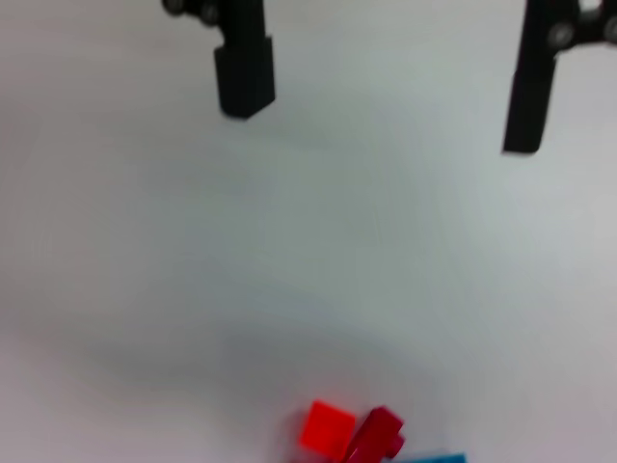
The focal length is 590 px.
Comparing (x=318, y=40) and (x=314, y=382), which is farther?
(x=318, y=40)

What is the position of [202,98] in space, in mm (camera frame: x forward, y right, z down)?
(249, -42, -58)

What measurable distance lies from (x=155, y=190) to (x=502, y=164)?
145 millimetres

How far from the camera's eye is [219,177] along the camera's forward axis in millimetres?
238

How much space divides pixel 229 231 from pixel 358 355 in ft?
0.226

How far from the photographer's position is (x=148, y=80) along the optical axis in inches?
9.83

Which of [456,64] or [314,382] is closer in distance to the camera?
[314,382]

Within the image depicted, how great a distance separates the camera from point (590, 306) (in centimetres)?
23.3

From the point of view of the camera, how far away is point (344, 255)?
0.232 m

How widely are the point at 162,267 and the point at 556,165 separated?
17.0cm

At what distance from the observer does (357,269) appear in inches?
9.06

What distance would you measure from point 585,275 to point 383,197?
0.086 m

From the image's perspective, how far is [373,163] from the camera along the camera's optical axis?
0.807 feet

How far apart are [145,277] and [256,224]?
4.7 cm

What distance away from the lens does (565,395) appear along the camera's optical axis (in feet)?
0.725

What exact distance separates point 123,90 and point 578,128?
0.644 ft

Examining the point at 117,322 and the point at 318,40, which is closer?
the point at 117,322

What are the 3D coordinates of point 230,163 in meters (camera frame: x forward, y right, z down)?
(0.240, -0.029, -0.029)

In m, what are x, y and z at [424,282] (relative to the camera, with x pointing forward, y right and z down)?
(0.231, 0.048, 0.018)

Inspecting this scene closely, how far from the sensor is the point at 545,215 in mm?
244

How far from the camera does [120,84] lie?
0.248m
